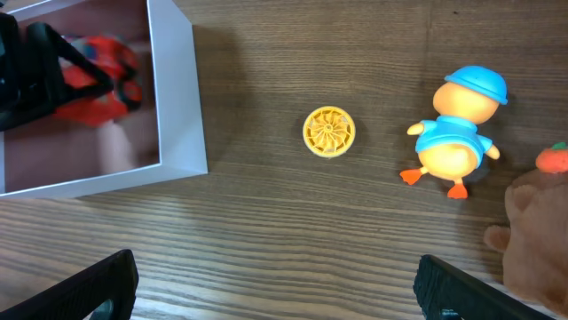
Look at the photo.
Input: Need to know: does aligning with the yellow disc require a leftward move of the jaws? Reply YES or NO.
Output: NO
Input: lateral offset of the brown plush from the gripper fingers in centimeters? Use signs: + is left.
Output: -19.7
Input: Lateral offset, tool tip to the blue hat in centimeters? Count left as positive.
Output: -16.7
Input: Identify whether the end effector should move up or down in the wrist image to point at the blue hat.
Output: up
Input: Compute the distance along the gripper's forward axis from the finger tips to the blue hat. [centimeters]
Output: 17.7
